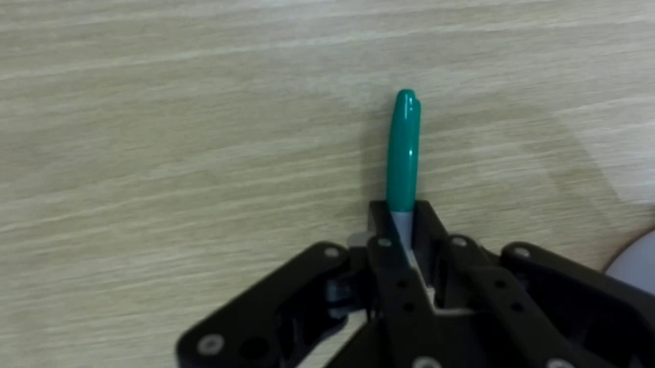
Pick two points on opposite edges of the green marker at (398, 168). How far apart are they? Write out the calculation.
True size ≈ 1.2 cm
Opposite edges: (387, 168), (417, 169)
Size in pixels = √((417 − 387)² + (169 − 168)²) = 30 px
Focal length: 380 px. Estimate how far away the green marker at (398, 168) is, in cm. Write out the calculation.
Distance = focal length × true size / size in pixels = 380 × 1.2 / 30 = 15.2 cm
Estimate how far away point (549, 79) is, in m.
0.164
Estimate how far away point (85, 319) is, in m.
0.182
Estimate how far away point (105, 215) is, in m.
0.172
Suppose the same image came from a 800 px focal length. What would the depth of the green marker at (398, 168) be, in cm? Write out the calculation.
Distance = focal length × true size / size in pixels = 800 × 1.2 / 30 = 32.0 cm
